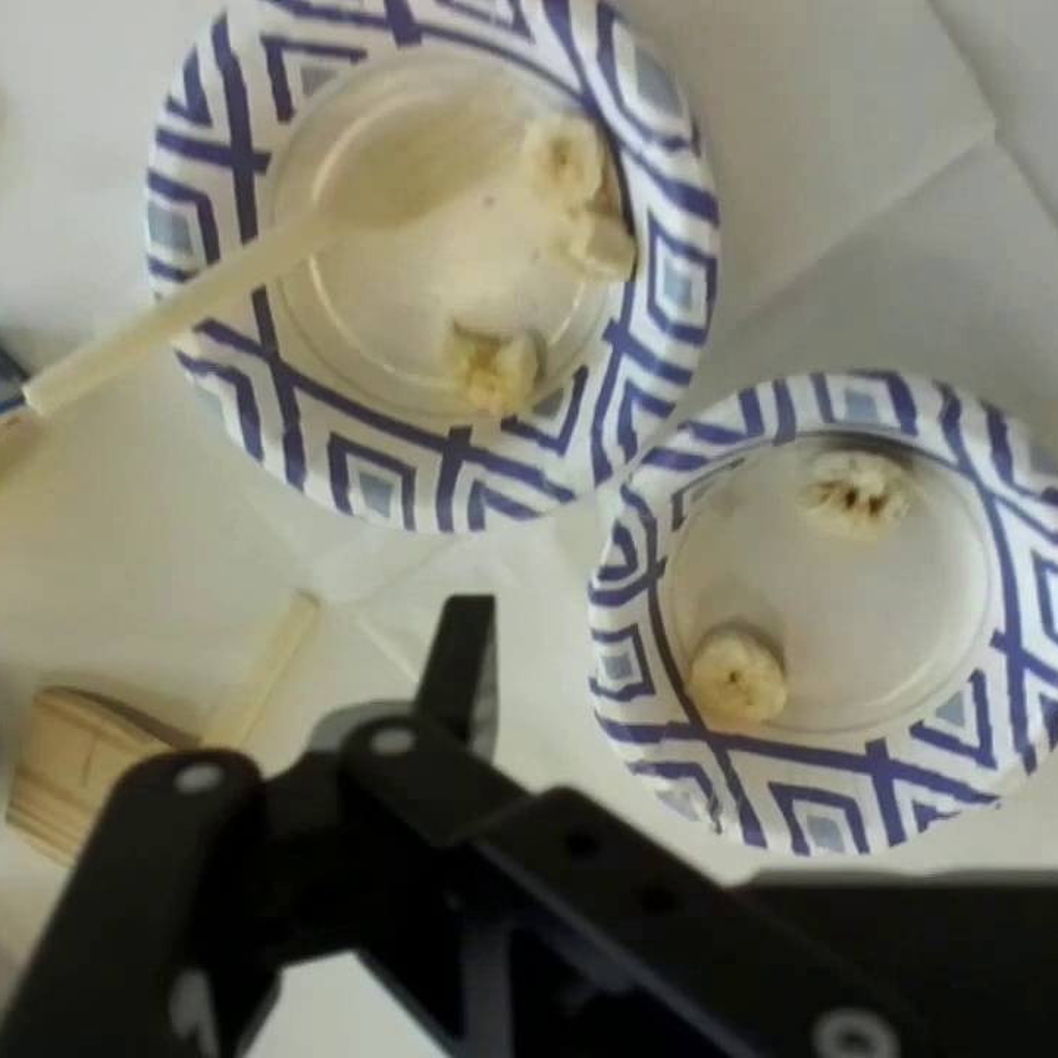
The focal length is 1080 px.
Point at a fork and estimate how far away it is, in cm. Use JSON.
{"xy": [444, 149], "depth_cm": 29.1}
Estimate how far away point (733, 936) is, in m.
0.078
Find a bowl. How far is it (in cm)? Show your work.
Location: (914, 622)
Opposite edges: (776, 850), (902, 373)
Span in pixels = sqrt((902 - 776)^2 + (850 - 373)^2) = 493 px
Real span ≈ 13.7 cm
Depth = focal length * real span / span in pixels = 1080 * 13.7 / 493 = 30.0 cm
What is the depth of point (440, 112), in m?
0.286
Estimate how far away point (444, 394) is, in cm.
31.4
